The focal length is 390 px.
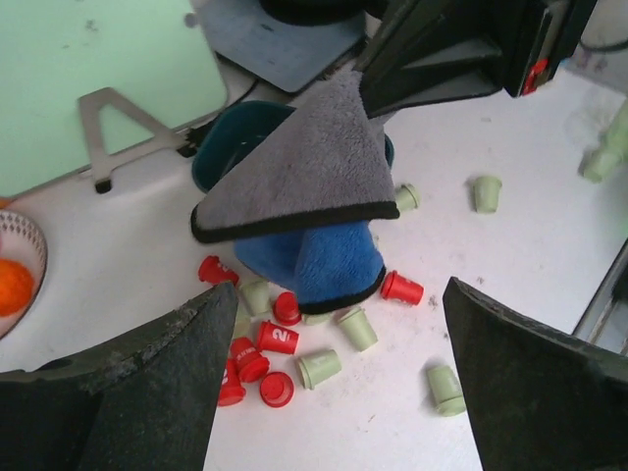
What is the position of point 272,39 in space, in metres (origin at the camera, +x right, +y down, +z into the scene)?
(-0.070, -0.327, 0.632)

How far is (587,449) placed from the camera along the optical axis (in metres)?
0.072

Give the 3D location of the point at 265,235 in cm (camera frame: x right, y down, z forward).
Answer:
(-2.6, -0.1, 20.1)

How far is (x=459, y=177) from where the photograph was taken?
1.765ft

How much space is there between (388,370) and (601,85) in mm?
567

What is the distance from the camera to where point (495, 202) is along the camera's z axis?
1.615ft

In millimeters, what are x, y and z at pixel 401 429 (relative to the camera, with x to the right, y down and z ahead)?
(90, 199, 395)

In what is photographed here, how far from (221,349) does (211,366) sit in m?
0.011

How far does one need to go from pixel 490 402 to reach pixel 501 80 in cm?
15.7

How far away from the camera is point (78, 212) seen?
0.545m

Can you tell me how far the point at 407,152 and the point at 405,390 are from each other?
32.9 centimetres

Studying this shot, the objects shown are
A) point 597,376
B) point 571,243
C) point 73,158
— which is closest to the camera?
point 597,376

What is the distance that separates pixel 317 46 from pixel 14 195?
490 millimetres

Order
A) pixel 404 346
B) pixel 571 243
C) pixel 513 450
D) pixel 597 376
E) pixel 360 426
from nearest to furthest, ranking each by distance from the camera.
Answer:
1. pixel 597 376
2. pixel 513 450
3. pixel 360 426
4. pixel 404 346
5. pixel 571 243

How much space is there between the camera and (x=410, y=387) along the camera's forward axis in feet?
1.358

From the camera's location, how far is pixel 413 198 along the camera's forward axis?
0.493 metres

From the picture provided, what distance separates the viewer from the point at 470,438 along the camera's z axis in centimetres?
38.7

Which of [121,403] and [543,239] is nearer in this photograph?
[121,403]

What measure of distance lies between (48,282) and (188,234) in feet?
0.622

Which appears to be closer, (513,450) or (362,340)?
(513,450)

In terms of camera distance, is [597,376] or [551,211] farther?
[551,211]

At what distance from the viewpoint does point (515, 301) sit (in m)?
0.450

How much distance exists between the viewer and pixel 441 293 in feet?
1.507
